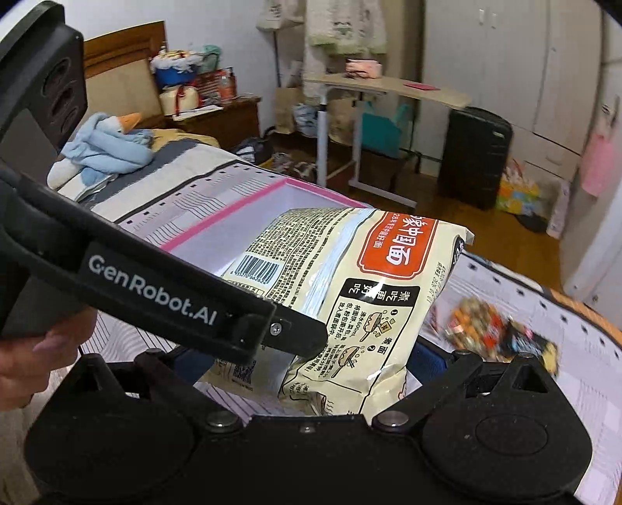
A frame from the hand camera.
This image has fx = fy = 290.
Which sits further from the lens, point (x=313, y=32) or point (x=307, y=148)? point (x=307, y=148)
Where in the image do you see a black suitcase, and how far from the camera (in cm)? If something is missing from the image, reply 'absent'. (x=474, y=155), 123.9 centimeters
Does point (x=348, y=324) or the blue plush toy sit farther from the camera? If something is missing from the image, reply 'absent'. the blue plush toy
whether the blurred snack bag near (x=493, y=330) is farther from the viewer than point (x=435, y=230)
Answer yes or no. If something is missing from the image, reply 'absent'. yes
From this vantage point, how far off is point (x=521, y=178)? roughly 126.1 centimeters
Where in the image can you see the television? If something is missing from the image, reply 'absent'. absent
